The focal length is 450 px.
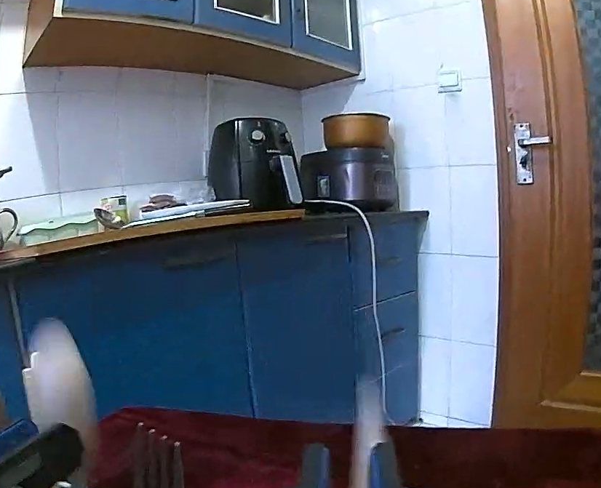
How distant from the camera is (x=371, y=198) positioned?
4.526 ft

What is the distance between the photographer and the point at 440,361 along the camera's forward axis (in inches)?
58.18

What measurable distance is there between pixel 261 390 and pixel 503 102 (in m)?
1.04

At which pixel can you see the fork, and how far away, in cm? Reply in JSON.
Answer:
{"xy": [156, 478], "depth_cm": 14.0}

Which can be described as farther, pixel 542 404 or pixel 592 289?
pixel 542 404

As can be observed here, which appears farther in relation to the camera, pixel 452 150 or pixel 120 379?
pixel 452 150

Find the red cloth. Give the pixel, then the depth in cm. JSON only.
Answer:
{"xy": [524, 478], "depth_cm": 27.9}

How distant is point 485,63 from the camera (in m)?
1.27

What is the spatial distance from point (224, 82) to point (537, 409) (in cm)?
150.2

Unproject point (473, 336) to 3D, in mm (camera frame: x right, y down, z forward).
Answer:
(577, 295, 1389)

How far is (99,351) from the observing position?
2.275ft

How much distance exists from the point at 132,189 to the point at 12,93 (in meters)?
0.48

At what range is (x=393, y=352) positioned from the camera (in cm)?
138.4

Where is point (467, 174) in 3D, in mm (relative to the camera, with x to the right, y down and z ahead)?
(527, -242, 1363)

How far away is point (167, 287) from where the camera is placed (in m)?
0.80

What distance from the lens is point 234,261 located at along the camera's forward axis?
3.014ft

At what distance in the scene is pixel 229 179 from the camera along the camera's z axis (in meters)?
1.22

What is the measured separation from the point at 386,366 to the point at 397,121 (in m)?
0.84

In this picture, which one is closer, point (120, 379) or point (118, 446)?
point (118, 446)
